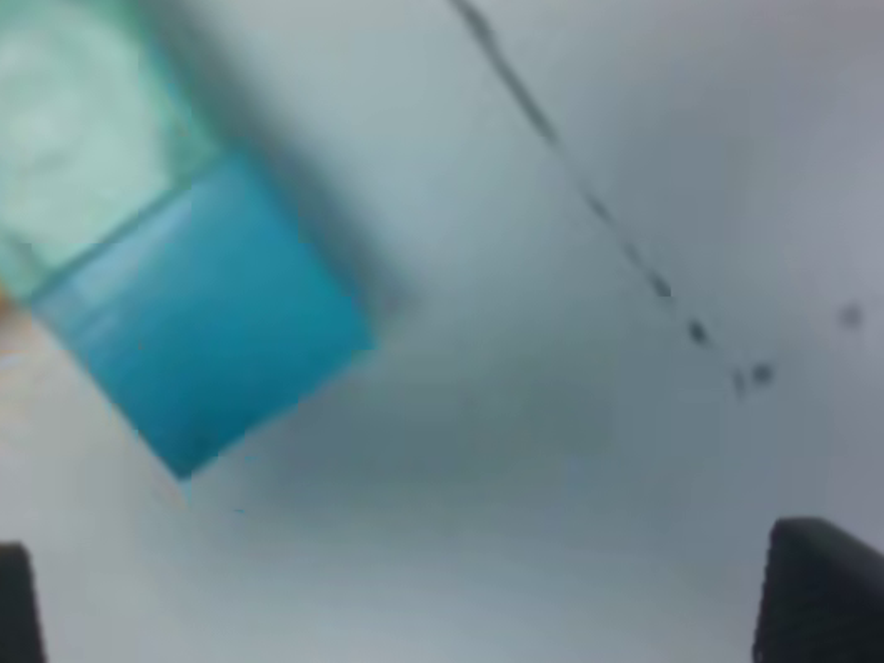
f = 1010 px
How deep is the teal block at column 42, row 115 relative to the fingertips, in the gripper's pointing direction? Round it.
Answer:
5 centimeters
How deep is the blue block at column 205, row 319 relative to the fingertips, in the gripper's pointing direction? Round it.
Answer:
5 centimeters
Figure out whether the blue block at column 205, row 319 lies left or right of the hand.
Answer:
left
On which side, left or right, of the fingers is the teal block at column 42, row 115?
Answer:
left
